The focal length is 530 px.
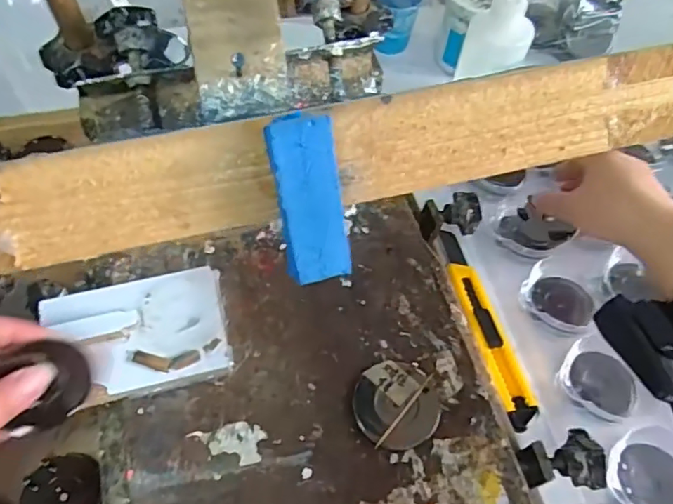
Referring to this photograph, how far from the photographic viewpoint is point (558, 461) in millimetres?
360

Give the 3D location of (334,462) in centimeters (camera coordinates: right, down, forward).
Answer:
(-0.2, 13.2, 33.6)

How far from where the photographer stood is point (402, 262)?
0.408 m

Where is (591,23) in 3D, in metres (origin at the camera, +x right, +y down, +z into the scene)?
(0.296, -0.265, 0.625)

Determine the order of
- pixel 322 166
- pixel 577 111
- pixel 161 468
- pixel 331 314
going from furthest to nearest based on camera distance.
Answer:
pixel 331 314
pixel 161 468
pixel 577 111
pixel 322 166

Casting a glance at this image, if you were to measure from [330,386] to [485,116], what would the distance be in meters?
0.259

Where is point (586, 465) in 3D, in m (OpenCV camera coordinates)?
(0.161, 0.138, 0.351)

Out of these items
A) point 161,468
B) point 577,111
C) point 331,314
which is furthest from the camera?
point 331,314

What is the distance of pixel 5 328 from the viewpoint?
11.04 inches

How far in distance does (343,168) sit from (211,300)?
10.36 inches

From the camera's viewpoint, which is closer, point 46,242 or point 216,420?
point 46,242

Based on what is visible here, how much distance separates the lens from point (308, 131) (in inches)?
4.59

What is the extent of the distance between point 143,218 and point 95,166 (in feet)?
0.051

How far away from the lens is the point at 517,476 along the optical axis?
0.338 m

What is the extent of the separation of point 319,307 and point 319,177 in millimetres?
275

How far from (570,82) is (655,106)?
1.06 inches

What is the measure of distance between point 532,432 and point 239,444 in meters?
0.230

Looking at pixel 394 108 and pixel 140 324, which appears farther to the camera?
pixel 140 324

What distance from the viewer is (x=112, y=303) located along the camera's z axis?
14.12 inches

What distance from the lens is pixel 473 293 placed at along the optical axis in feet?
1.552

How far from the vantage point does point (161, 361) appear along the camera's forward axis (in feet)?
1.128

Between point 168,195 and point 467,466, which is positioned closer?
point 168,195

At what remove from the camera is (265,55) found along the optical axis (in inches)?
12.51
